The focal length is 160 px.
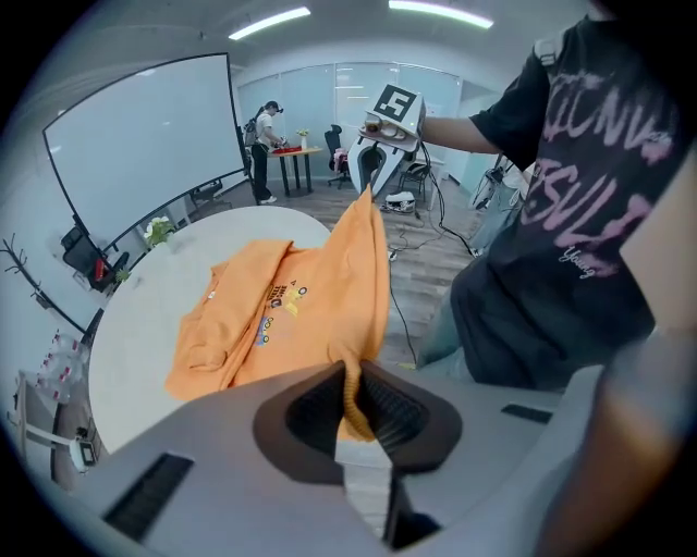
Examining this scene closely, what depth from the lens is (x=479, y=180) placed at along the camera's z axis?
2.536m

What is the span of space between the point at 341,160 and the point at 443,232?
2076mm

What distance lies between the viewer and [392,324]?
108.0 cm

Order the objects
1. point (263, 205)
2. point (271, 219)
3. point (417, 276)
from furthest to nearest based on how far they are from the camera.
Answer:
point (263, 205) → point (417, 276) → point (271, 219)

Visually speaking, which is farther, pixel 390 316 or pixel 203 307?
pixel 390 316

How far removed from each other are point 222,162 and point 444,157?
138.31 inches

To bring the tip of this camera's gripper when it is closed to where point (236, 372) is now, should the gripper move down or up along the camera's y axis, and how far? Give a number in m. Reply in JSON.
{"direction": "down", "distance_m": 0.099}

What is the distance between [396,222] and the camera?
6.488 ft

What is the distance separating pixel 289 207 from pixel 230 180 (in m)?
2.232

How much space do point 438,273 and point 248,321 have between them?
1.501 m

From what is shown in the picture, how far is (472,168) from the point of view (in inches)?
105.20

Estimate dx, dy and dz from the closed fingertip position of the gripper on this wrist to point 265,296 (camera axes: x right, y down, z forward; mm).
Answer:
(-178, -22, 203)

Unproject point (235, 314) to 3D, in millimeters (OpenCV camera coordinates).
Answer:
(-215, 65, 275)

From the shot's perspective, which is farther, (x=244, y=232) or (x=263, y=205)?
(x=263, y=205)

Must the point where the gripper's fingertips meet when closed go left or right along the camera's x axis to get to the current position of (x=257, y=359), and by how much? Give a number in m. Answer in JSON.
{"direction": "left", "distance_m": 0.159}

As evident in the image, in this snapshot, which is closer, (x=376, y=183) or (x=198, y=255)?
(x=376, y=183)

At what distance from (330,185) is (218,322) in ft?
11.007

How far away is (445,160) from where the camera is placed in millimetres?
2616

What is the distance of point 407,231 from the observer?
1.843 metres

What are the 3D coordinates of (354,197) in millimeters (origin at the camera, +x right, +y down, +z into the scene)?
(98, -1397, 2548)

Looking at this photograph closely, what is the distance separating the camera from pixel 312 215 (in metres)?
2.132

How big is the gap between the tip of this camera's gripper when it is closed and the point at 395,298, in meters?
1.162

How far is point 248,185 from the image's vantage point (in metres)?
3.236

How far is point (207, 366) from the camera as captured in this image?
222 millimetres

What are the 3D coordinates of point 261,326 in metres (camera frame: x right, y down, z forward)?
(-0.160, 0.085, 0.278)

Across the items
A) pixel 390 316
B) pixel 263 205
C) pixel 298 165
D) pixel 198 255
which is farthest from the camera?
pixel 298 165

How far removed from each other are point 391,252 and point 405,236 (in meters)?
0.422
